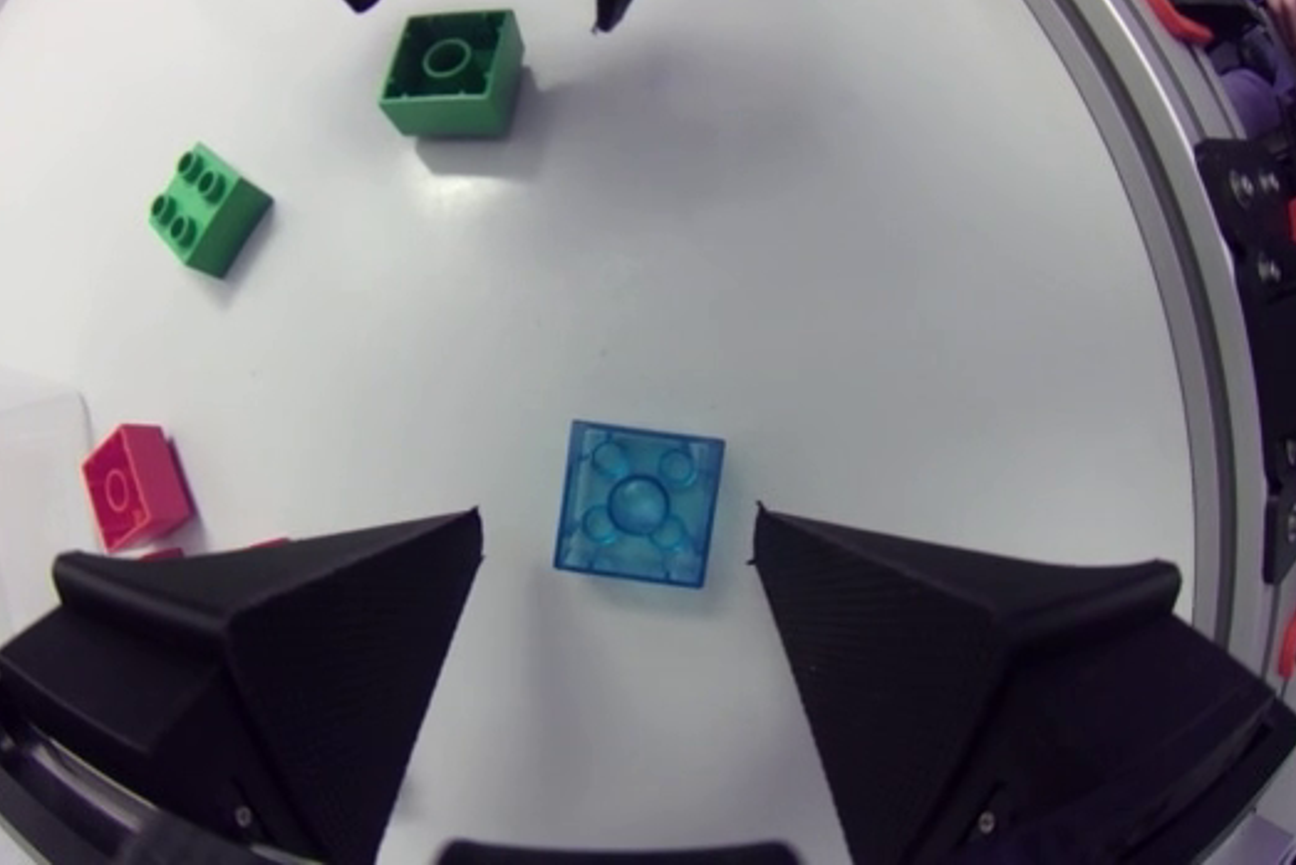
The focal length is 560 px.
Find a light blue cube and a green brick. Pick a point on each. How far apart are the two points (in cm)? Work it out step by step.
Light blue cube: at (643, 482), depth ≈ 11.4 cm
Green brick: at (206, 211), depth ≈ 12.9 cm
Gap across the image ≈ 14.5 cm
Depth gap = 12.9 - 11.4 = 1.5 cm
Total distance = √(gap across the image² + depth gap²) = √(14.5² + 1.5²) = 14.6 cm
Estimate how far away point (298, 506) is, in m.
0.14
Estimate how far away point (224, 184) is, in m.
0.13
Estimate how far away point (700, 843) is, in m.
0.12
